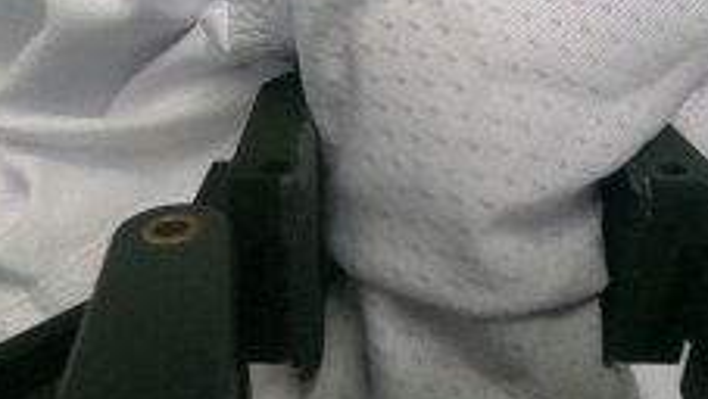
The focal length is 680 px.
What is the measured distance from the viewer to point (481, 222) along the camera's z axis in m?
0.08

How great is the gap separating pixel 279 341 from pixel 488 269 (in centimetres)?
2.8

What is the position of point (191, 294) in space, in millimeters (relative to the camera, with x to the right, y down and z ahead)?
(-16, 9, 68)

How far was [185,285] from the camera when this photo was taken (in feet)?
0.23

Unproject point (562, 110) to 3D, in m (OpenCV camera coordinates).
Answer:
(0.026, -0.011, 0.081)

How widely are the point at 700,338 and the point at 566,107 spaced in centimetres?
3.2

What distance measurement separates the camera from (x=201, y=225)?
7.9 centimetres

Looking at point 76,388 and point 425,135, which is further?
point 425,135

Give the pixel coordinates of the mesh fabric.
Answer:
(484, 98)

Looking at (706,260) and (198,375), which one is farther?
(706,260)

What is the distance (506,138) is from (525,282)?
0.059ft

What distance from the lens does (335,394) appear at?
91 millimetres

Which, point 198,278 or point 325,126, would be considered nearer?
point 198,278

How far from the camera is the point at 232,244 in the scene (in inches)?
3.03

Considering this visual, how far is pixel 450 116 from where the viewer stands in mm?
81

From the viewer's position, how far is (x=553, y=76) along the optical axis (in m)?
0.08

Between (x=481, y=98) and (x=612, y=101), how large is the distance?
18mm

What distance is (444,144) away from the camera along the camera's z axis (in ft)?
0.27
